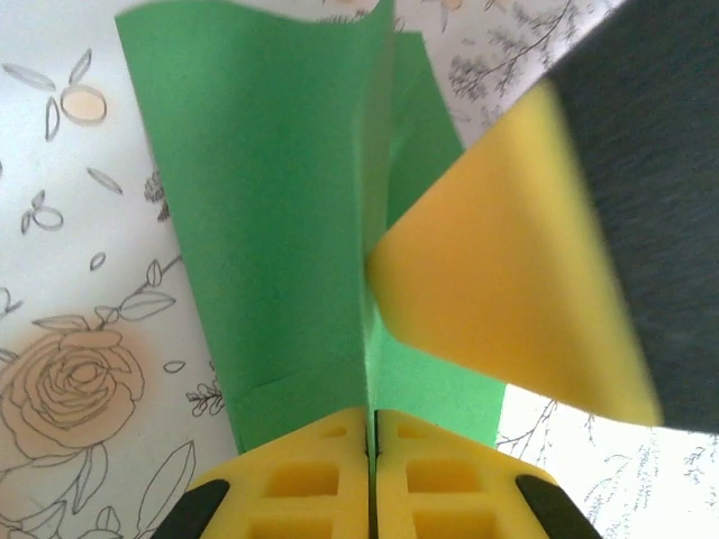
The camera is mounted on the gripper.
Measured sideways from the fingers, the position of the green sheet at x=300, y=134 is 20 mm left.
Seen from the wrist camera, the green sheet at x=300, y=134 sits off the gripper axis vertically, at 52 mm up.
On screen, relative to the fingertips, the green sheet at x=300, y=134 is higher.
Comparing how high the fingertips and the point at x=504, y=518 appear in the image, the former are higher.
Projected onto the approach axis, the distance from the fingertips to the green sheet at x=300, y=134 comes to 62 mm.
